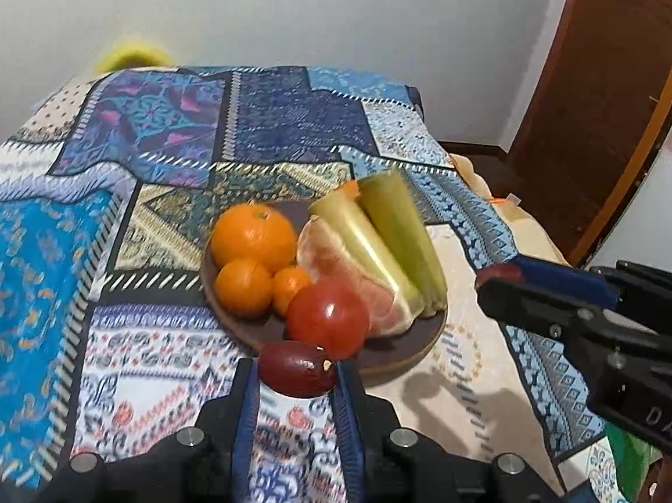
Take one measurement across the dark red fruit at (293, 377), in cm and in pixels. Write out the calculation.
Real span: about 1.9 cm
Opposite edges: (289, 397), (303, 343)
Span in the image = sqrt((303 - 289)^2 + (397 - 343)^2) = 56 px
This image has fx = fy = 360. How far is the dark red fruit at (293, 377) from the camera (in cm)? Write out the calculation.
Depth = focal length * real span / span in the image = 360 * 1.9 / 56 = 12.2 cm
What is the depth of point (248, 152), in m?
0.413
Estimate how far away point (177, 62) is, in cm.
104.8
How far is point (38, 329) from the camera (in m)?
0.204
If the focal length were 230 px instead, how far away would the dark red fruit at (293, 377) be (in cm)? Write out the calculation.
Depth = focal length * real span / span in the image = 230 * 1.9 / 56 = 7.8 cm
